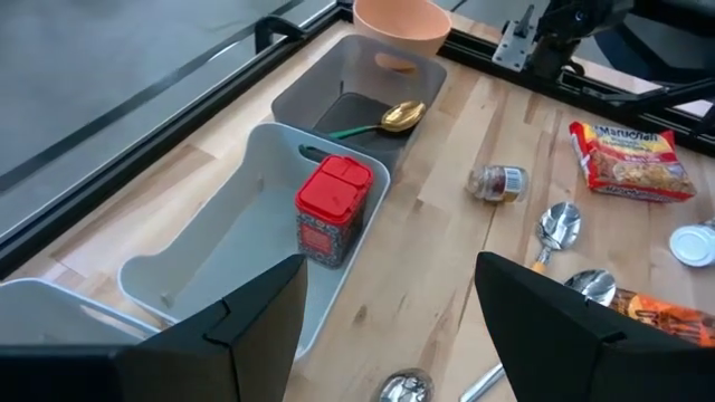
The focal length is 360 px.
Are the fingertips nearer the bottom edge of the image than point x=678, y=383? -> No.
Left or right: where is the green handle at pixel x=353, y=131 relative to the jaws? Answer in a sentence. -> Relative to the gripper, the green handle at pixel x=353, y=131 is on the left.
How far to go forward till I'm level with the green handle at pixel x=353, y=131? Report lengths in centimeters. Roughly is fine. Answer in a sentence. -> The gripper's remaining advance to be level with the green handle at pixel x=353, y=131 is 35 centimeters.
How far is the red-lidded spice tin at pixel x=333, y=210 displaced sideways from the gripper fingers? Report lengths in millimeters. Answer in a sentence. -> Lining my fingers up with the red-lidded spice tin at pixel x=333, y=210 takes a sideways move of 32 millimeters left.
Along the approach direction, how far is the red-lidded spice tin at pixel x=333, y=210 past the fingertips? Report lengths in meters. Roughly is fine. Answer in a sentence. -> Measured along the approach axis, the fingertips are short of the red-lidded spice tin at pixel x=333, y=210 by 0.17 meters.
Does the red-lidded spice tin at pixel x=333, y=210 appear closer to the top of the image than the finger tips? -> Yes.
